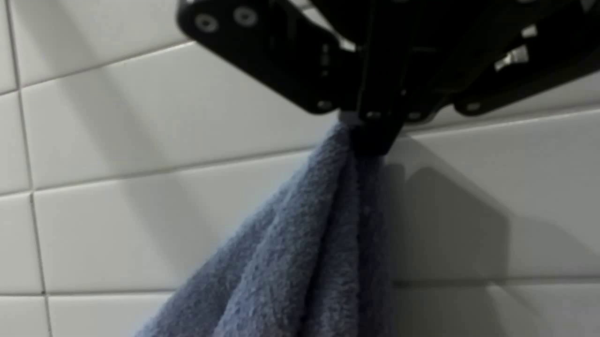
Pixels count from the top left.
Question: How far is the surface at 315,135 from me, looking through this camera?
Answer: 14.8 cm.

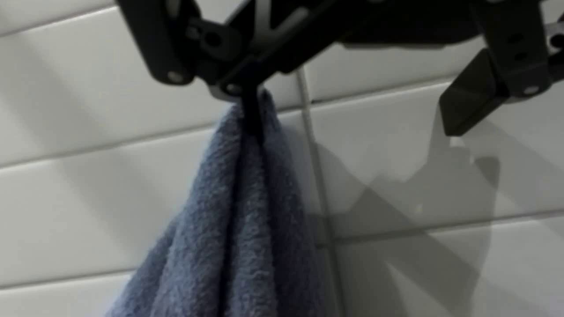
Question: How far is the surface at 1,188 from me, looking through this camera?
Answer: 17.9 cm.

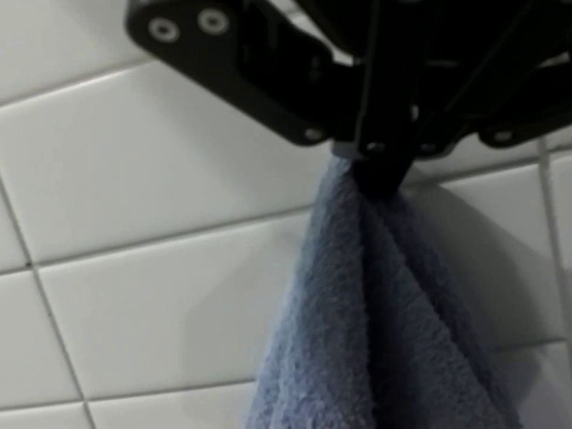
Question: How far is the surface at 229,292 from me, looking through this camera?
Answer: 17.5 cm.

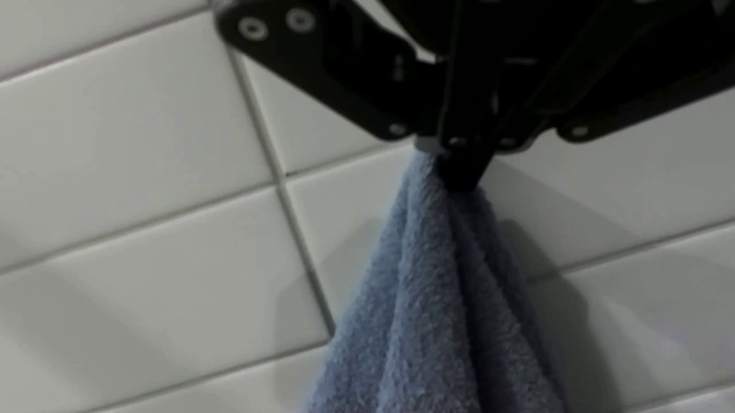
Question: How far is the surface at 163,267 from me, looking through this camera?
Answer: 17.1 cm.

